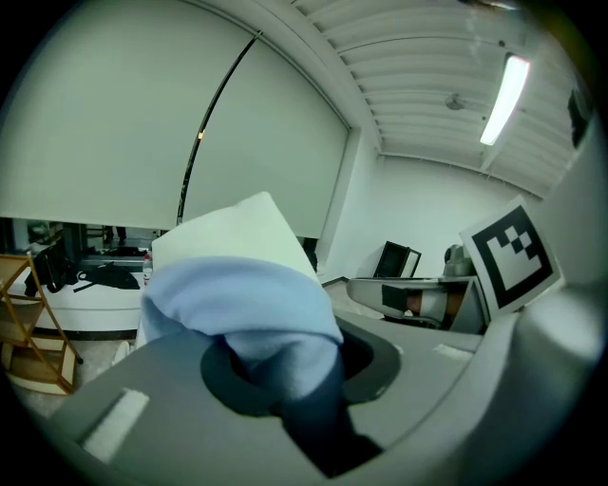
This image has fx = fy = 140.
1. Estimate depth: the spot at x=386, y=252.
2.19 meters from the camera.
2. What's the distance from my viewpoint to the spot at x=311, y=134?
Roughly 1.36 meters.
3. Does the camera see the spot at x=395, y=154 at a greater distance than the spot at x=260, y=186?
yes
